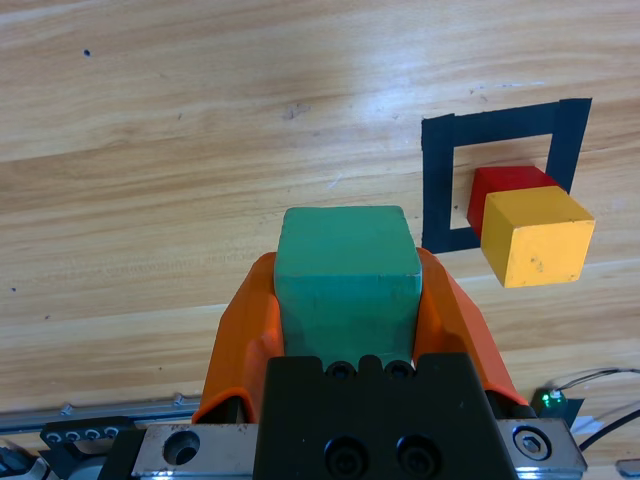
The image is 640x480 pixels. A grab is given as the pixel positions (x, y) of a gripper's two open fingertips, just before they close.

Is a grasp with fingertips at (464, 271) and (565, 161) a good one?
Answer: Yes

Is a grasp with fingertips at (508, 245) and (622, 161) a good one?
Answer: No

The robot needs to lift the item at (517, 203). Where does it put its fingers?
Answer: [[471, 262], [571, 177]]

